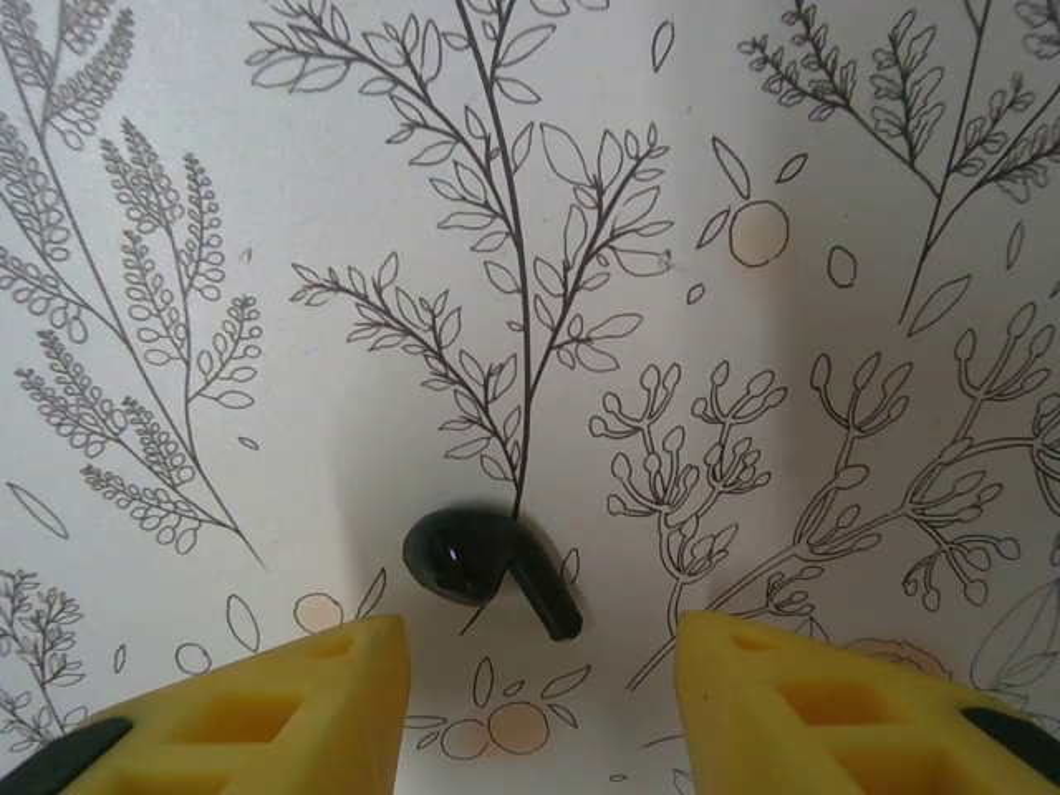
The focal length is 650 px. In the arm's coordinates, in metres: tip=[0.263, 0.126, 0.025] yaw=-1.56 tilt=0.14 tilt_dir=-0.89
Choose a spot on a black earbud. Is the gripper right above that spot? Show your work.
Black earbud: at (461, 550)
Where the gripper would land: (534, 595)
Offset right in the image ≈ -0.011 m
Offset up in the image ≈ 0.011 m
Image right, in the arm's axes = (cos(yaw), sin(yaw)) = (cos(-1.56), sin(-1.56)) = (0.011, -1.000)
Image up, in the arm's axes = (-sin(yaw), cos(yaw)) = (1.000, 0.011)
Move = offset right * image right + offset up * image up = -0.011 * (0.011, -1.000) + 0.011 * (1.000, 0.011) = (0.011, 0.011) m
Goal = tip + move = (0.263, 0.126) + (0.011, 0.011) = (0.274, 0.137) m
Length of the move = sqrt(0.011^2 + 0.011^2) = 0.016 m
Lined up (within 0.02 m)? 0.016 < 0.02, so yes
